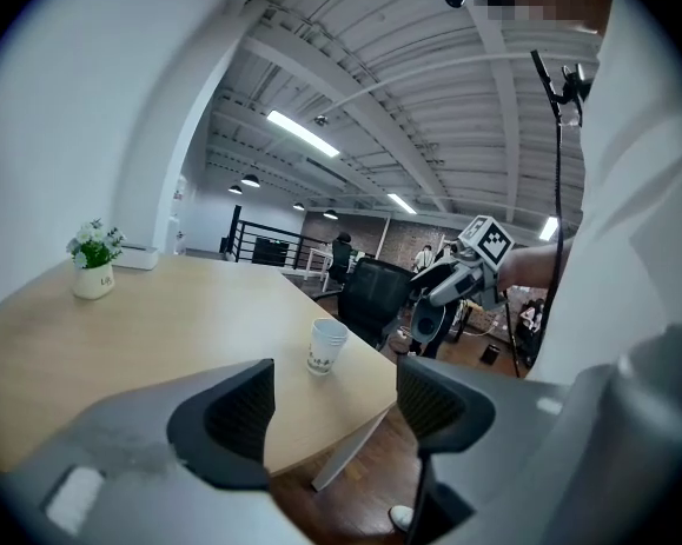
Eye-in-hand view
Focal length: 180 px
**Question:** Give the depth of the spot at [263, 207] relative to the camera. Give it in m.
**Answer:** 4.90 meters

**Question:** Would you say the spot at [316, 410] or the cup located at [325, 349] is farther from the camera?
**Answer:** the cup located at [325, 349]

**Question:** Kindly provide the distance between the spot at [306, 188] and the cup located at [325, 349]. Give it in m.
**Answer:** 5.78 meters

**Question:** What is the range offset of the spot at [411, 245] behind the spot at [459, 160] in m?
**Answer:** 2.60 meters

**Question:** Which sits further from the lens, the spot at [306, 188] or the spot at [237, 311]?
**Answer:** the spot at [306, 188]

